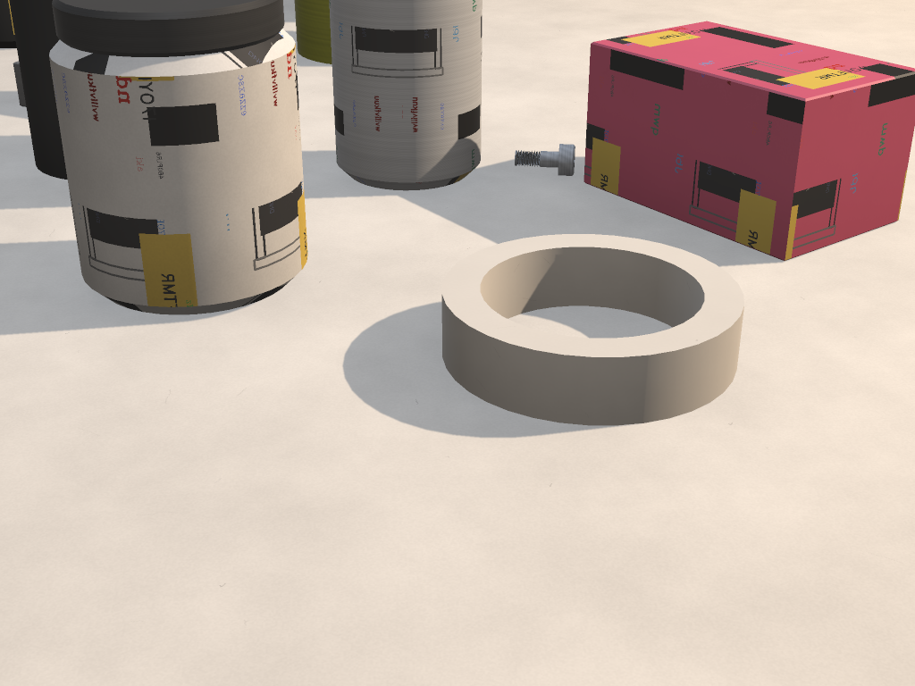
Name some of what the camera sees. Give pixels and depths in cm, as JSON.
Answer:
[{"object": "jar", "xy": [181, 150], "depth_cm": 41.9}]

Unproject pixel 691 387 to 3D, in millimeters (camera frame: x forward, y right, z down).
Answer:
(384, 74, 14)

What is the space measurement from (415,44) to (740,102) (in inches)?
5.70

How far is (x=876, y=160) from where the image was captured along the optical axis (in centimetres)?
51.1

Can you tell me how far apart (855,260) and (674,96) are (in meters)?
0.103

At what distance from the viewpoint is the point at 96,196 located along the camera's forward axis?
434mm

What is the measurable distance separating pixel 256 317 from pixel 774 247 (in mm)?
212

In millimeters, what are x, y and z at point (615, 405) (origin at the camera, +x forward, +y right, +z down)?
(377, 49, 19)

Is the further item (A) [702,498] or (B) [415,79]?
(B) [415,79]

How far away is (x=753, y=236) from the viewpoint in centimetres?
50.8

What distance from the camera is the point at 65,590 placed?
30.7 cm

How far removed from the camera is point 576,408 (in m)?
0.379

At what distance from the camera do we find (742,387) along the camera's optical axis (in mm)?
403

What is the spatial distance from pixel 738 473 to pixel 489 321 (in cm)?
9.2

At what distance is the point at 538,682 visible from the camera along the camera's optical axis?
0.278 m

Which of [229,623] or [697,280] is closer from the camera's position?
[229,623]

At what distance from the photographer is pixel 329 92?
733 millimetres

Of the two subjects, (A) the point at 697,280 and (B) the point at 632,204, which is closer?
(A) the point at 697,280
